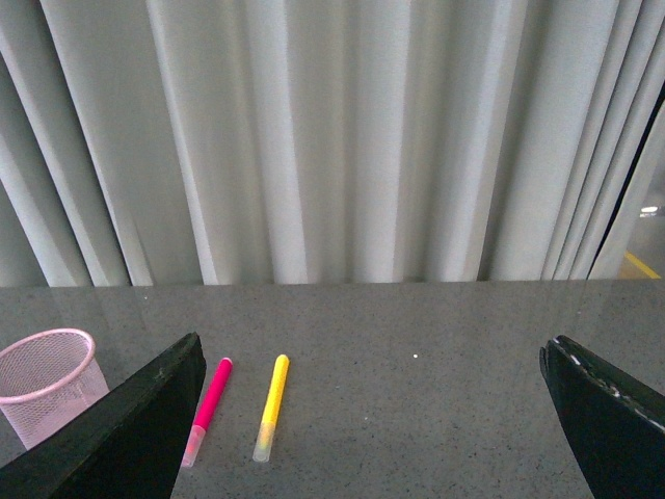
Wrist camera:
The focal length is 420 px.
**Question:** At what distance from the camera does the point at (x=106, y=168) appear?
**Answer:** In this image, the depth of the point at (x=106, y=168) is roughly 55.1 cm.

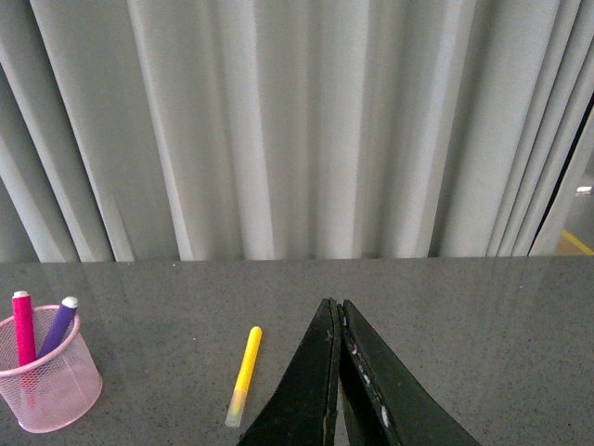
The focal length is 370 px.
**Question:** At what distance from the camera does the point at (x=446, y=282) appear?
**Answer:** In this image, the depth of the point at (x=446, y=282) is roughly 58.3 cm.

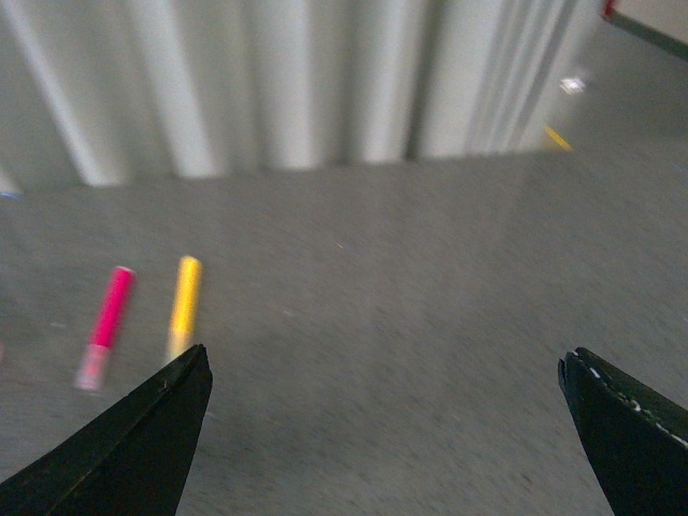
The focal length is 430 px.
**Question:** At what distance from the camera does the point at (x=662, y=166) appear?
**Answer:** In this image, the depth of the point at (x=662, y=166) is roughly 63.6 cm.

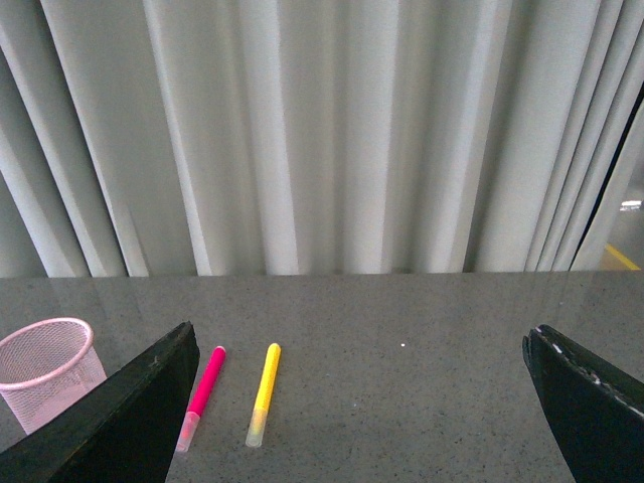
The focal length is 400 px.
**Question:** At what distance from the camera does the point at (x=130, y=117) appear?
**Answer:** In this image, the depth of the point at (x=130, y=117) is roughly 56.4 cm.

